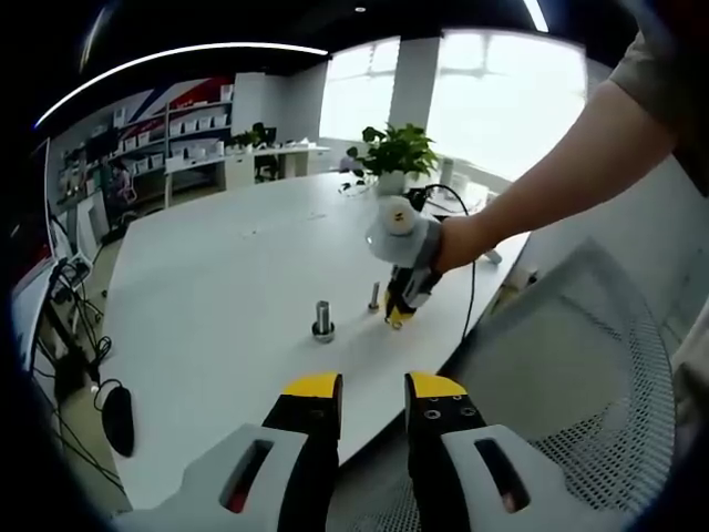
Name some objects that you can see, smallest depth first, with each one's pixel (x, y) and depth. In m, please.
1. metal bolt: [322, 329], 0.334 m
2. white desk: [216, 303], 0.373 m
3. green potted plant: [394, 154], 0.967 m
4. white desk: [236, 171], 2.473 m
5. green potted plant: [246, 140], 2.689 m

